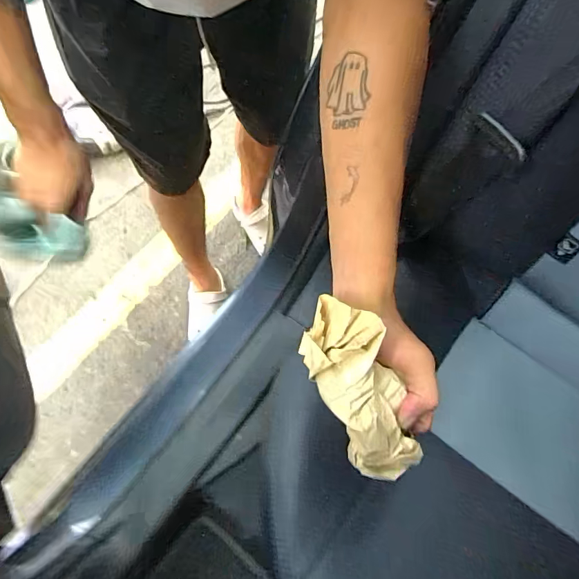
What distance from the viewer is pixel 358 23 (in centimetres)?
27.8

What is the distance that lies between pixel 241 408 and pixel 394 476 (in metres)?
0.355

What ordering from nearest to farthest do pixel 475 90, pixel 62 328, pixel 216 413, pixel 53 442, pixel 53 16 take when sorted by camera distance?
pixel 475 90 < pixel 53 16 < pixel 216 413 < pixel 53 442 < pixel 62 328

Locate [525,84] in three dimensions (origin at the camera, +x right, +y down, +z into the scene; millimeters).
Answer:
(200, -174, 332)

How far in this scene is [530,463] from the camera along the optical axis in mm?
490

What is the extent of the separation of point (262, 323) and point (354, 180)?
14.43 inches

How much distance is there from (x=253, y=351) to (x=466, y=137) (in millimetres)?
415

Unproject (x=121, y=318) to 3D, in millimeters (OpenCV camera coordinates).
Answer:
(-444, 76, 1035)

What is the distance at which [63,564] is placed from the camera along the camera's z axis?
52.6cm

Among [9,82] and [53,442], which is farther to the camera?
[53,442]

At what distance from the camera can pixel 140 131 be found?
0.550 m

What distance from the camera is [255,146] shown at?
0.825 meters

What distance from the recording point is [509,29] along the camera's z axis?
34.3 cm

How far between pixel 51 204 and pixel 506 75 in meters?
0.489

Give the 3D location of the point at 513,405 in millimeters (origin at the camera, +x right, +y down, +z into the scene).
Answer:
(296, 153, 519)

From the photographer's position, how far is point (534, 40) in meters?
0.322

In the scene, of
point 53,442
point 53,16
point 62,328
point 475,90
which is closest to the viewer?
point 475,90

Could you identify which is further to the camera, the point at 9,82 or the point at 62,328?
the point at 62,328

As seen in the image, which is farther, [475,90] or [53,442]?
[53,442]

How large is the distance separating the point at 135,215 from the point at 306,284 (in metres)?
0.761

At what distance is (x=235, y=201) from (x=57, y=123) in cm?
73.6

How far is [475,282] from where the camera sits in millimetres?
499

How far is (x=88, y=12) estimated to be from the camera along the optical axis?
0.452 m
